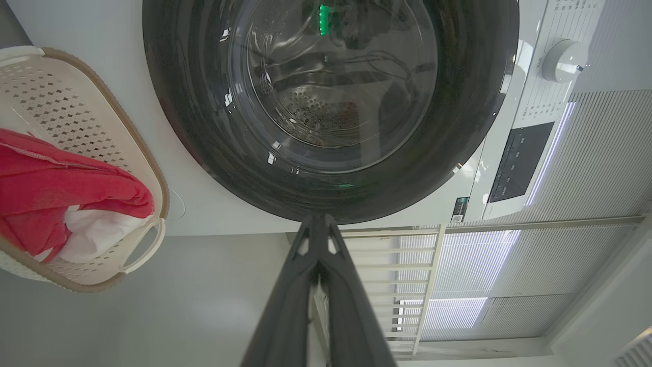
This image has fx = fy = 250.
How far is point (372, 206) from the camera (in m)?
0.442
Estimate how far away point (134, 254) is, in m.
0.401
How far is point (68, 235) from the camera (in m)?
0.359
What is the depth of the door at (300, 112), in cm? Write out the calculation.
Physical size ~ 48.5 cm
Edges: (165, 112), (497, 112)
Apparent size = 497 - 165 = 332 px
Depth = focal length * physical size / apparent size = 250 * 48.5 / 332 = 36.5 cm
